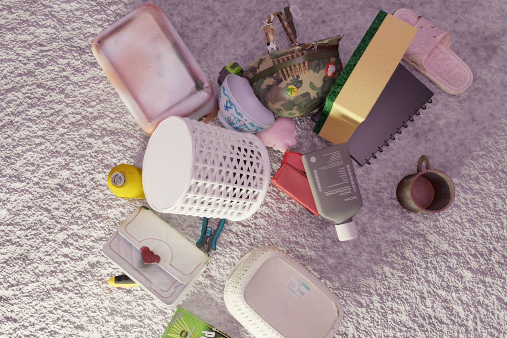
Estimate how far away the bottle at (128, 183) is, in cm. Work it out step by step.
Opposite edges: (106, 181), (141, 181)
Actual size ≈ 7.5 cm
Size in the image = 141 - 106 = 35 px
Focal length ≈ 440 px
Depth = focal length * actual size / size in the image = 440 * 7.5 / 35 = 94.3 cm
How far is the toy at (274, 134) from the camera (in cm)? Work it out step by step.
Opposite edges: (264, 144), (294, 123)
Actual size ≈ 8.2 cm
Size in the image = sqrt((294 - 264)^2 + (144 - 123)^2) = 37 px
Depth = focal length * actual size / size in the image = 440 * 8.2 / 37 = 97.5 cm
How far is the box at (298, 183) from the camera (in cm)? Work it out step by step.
Opposite edges: (296, 152), (313, 214)
Actual size ≈ 13.6 cm
Size in the image = sqrt((313 - 296)^2 + (214 - 152)^2) = 64 px
Depth = focal length * actual size / size in the image = 440 * 13.6 / 64 = 93.5 cm
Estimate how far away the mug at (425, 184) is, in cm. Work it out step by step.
Opposite edges: (407, 175), (445, 209)
Actual size ≈ 10.9 cm
Size in the image = sqrt((445 - 407)^2 + (209 - 175)^2) = 51 px
Depth = focal length * actual size / size in the image = 440 * 10.9 / 51 = 94.0 cm
